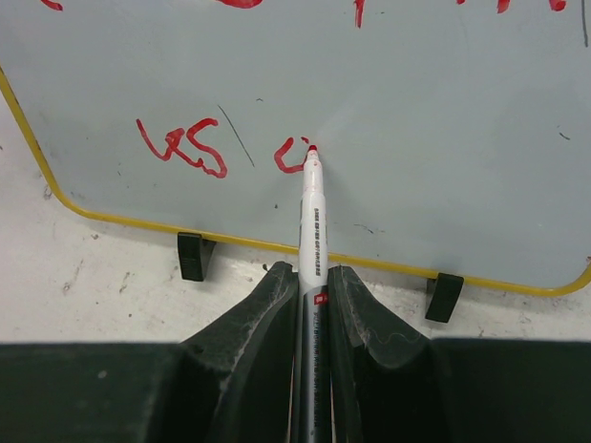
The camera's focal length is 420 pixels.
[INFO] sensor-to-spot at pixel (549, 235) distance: 0.185 m.
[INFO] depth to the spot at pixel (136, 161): 0.222 m.
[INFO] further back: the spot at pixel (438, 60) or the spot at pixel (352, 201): The spot at pixel (352, 201).
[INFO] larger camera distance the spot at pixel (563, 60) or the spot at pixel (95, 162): The spot at pixel (95, 162).
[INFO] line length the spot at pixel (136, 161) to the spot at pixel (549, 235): 0.208 m.
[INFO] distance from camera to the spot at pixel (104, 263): 0.272 m.
